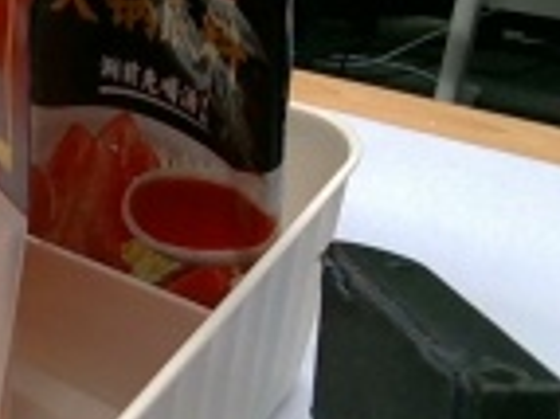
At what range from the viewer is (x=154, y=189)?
0.767ft

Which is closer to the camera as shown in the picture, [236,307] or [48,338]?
[236,307]

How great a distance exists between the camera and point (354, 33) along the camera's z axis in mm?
2200

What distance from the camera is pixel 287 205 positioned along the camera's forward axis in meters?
0.275

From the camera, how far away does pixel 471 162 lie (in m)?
0.436

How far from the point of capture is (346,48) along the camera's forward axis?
2.109 metres

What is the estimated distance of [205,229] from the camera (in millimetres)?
227

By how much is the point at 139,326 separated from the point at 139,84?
0.226 feet

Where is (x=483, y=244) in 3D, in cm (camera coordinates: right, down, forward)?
(8.1, 1.5, 38.1)

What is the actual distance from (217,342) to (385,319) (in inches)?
4.16

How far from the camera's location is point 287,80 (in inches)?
7.78

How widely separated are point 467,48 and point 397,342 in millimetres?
1773

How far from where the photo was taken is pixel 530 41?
2.247 m

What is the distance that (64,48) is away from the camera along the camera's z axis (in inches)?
9.55

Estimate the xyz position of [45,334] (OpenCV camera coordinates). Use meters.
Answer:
(-0.075, 0.040, 0.265)

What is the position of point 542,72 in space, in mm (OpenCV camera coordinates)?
(567, -305, 2121)

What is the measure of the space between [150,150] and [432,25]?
2070 mm

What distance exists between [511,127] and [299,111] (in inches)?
10.38
